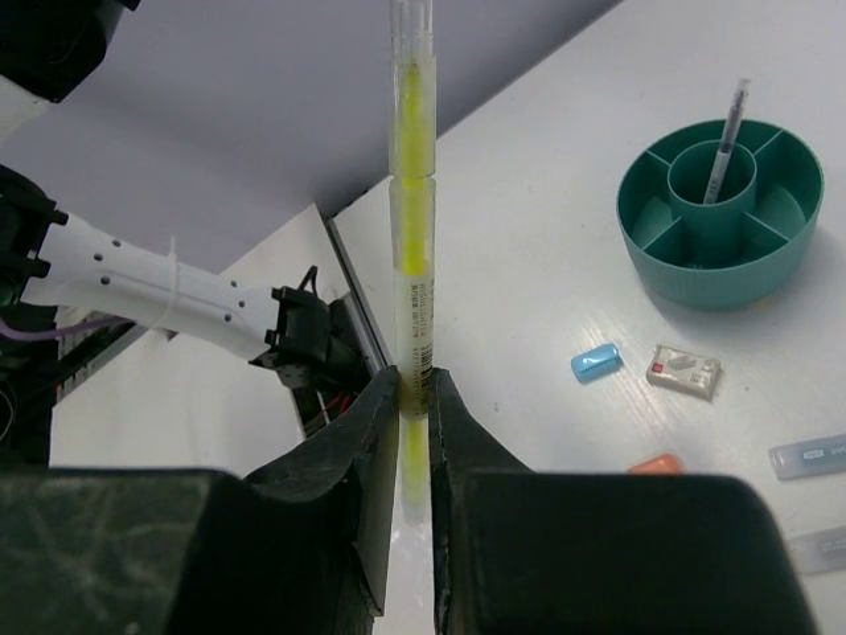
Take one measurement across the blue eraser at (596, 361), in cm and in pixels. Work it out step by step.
True size ~ 4.3 cm
Endpoints: (574, 371), (618, 353)
Size in pixels = sqrt((618 - 574)**2 + (371 - 353)**2) = 48 px
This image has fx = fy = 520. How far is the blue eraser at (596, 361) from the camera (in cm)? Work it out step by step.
Distance from the camera = focal length * true size / size in pixels = 520 * 4.3 / 48 = 46.6 cm
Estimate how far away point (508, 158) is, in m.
0.658
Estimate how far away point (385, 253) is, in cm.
68.8
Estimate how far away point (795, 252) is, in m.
0.391
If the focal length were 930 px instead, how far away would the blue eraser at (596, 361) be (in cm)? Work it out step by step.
Distance from the camera = focal length * true size / size in pixels = 930 * 4.3 / 48 = 83.3 cm
